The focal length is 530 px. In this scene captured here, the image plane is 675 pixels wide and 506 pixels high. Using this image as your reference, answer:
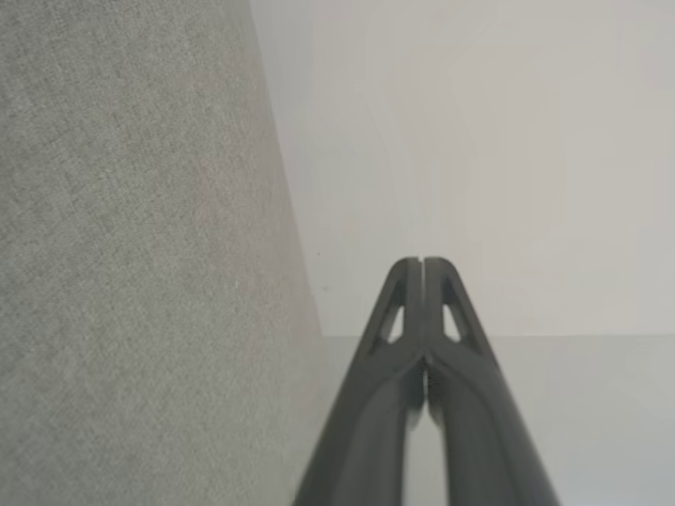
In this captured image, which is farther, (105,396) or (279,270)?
(279,270)

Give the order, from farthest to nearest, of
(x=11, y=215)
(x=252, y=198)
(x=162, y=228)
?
(x=252, y=198)
(x=162, y=228)
(x=11, y=215)

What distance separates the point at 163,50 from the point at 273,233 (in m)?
0.166

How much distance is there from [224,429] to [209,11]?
234 millimetres

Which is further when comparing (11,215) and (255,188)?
(255,188)

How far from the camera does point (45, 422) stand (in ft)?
0.635

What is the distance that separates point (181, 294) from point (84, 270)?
0.064 meters

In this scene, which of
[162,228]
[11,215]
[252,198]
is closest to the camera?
[11,215]

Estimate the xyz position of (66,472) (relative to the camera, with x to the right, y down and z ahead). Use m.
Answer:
(-0.091, 0.074, 0.204)

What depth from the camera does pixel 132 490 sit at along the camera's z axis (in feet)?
0.781

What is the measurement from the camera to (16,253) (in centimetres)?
18.0

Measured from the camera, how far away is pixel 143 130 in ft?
0.783

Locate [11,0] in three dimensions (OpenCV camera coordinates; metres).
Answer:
(-0.103, -0.080, 0.171)

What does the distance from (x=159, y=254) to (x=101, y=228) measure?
0.038 metres

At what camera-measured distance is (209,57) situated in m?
0.297

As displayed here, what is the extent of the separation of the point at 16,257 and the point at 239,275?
0.522 feet

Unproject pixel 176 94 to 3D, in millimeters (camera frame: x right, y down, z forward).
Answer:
(-78, -78, 263)

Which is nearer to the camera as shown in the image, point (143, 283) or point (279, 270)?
point (143, 283)

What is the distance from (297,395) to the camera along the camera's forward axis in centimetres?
44.7

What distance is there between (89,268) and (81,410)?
1.98 inches

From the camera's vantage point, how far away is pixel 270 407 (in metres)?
0.381

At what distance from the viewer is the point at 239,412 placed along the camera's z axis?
0.331m

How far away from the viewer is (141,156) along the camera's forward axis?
0.237 meters
